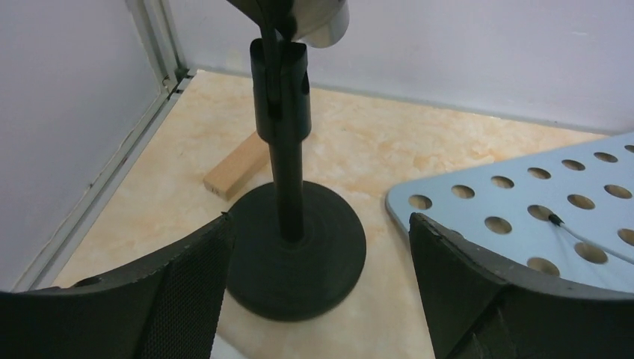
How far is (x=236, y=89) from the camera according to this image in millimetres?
364

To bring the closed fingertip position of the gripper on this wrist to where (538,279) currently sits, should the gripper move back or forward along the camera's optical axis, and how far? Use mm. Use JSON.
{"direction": "back", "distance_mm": 74}

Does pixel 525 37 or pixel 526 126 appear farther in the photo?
pixel 526 126

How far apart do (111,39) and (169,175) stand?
0.160 metres

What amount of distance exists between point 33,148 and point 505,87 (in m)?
0.470

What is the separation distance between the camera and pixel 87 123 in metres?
0.305

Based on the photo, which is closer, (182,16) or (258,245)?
(258,245)

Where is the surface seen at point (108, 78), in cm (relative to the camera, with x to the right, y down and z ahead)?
(-21.6, -10.1, 32.2)

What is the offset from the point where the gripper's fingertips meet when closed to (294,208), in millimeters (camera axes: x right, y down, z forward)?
(-17, -1, 54)

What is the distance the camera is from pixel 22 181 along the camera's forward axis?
25.0 centimetres

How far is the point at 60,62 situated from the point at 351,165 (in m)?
0.263

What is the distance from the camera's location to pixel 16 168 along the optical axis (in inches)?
9.63

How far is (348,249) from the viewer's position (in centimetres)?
23.6

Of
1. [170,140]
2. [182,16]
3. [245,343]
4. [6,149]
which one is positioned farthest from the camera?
[182,16]

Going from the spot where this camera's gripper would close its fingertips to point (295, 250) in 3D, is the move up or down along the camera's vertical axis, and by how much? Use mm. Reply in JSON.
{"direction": "down", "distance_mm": 32}

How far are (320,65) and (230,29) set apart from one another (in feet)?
0.365

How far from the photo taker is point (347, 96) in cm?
37.2

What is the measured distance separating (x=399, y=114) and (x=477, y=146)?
8.8cm

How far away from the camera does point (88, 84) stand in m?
0.299

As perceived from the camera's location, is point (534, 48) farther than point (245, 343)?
Yes

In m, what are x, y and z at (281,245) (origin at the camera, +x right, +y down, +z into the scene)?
(-0.030, 0.048, 0.235)

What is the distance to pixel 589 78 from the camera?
0.352 metres

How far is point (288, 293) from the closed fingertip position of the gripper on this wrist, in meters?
0.090

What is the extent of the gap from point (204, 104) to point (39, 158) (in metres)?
0.148

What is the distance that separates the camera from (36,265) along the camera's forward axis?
23.9 centimetres

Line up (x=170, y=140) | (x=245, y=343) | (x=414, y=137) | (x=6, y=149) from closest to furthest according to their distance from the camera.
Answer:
(x=245, y=343) < (x=6, y=149) < (x=170, y=140) < (x=414, y=137)

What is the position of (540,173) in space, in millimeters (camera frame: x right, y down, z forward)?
(208, -6, 306)
